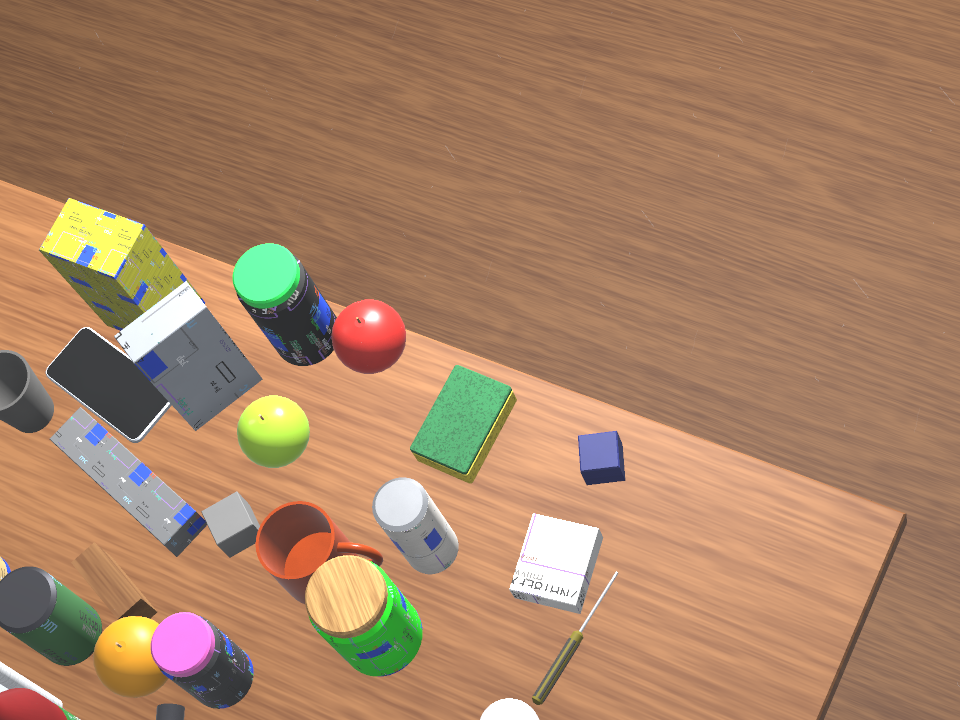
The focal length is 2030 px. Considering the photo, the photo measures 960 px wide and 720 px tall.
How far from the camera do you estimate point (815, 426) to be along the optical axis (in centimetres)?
292.0

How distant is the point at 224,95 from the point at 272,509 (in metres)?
1.482

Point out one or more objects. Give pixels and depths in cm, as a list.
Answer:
- phone (108, 384): 213.0 cm
- screwdriver (564, 656): 189.9 cm

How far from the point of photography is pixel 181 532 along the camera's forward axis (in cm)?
201.7

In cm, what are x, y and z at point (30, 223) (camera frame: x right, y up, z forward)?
(-49.7, 15.1, 224.5)

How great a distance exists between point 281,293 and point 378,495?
9.09 inches

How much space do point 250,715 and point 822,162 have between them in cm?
150.1

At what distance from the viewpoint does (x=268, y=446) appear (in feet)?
6.572

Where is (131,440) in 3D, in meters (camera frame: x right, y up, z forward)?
(-0.360, -0.083, 2.098)

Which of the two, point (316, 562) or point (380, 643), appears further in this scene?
point (316, 562)

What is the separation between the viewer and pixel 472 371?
2017 mm

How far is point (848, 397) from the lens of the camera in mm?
2927

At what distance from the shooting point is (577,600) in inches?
74.92

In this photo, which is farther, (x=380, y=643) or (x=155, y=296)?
(x=155, y=296)

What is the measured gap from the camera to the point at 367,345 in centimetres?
201.9

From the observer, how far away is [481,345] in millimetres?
3089

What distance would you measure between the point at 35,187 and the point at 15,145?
9.7 cm

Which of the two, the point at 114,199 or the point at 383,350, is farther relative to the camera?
the point at 114,199
